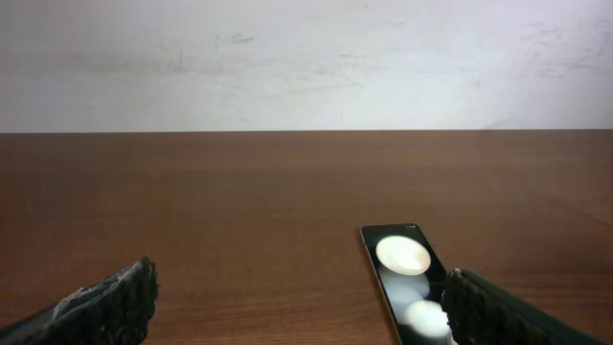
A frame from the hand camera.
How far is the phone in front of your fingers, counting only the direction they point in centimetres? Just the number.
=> 14.0
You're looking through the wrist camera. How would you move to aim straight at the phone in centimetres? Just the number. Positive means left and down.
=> -9.8, +15.3
